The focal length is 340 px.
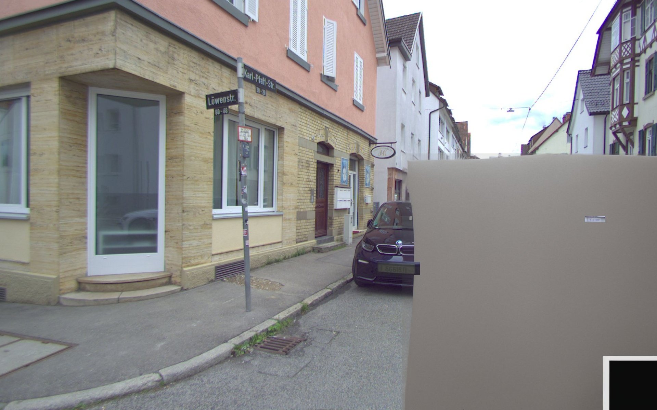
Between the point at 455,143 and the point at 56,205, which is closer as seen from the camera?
the point at 56,205

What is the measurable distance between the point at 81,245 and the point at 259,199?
343cm

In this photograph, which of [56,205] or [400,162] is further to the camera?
[400,162]

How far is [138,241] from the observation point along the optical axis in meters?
5.65

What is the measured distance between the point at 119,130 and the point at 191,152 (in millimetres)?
1158

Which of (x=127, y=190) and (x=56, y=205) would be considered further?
(x=127, y=190)

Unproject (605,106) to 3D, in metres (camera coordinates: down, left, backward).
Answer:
(-6.49, -19.99, -24.11)

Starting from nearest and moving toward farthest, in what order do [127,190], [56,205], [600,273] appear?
[56,205] < [127,190] < [600,273]

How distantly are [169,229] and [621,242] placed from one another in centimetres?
1165

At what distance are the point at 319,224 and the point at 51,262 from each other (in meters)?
6.75

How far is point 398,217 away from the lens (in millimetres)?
7888

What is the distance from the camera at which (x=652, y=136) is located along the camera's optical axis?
1665cm

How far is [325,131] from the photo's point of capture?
10131mm

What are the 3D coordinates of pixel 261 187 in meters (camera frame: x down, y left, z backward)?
(-0.29, 1.42, -7.73)

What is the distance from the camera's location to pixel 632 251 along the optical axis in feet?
29.2

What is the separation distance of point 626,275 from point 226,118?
8.74m

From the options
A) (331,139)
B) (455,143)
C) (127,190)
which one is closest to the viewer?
(127,190)

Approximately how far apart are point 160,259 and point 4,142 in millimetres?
3345

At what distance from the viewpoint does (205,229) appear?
594cm

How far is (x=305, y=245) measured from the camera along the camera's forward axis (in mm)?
9077

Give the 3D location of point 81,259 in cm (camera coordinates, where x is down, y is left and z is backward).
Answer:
(86, 372, -521)

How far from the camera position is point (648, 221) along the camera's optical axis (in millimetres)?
8357

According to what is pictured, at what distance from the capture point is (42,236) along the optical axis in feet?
16.6
